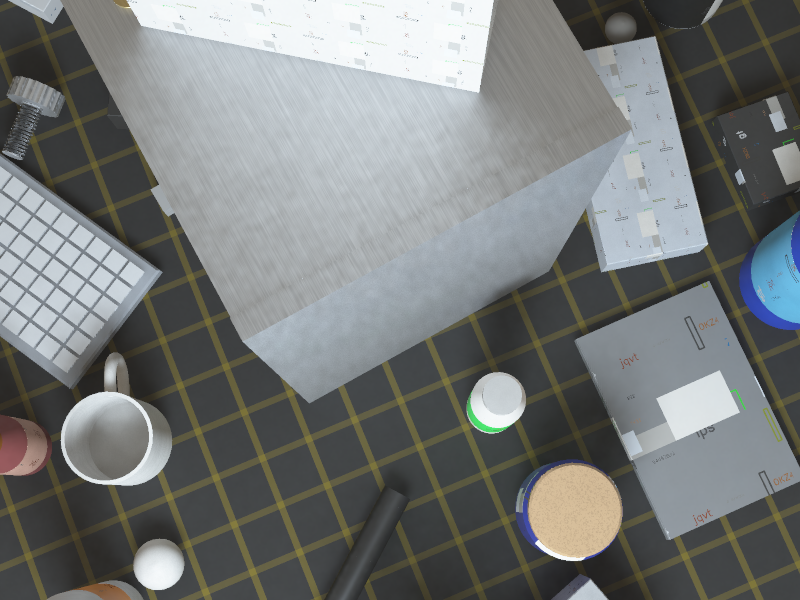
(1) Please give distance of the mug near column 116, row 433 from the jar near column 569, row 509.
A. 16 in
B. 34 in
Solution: A
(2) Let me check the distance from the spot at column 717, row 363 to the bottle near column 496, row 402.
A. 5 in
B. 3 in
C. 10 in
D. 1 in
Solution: C
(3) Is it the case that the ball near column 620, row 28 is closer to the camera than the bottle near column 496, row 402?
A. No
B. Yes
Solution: A
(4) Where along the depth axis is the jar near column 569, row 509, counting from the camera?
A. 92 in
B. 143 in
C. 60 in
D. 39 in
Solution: D
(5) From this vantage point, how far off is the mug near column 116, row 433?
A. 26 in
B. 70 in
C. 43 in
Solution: C
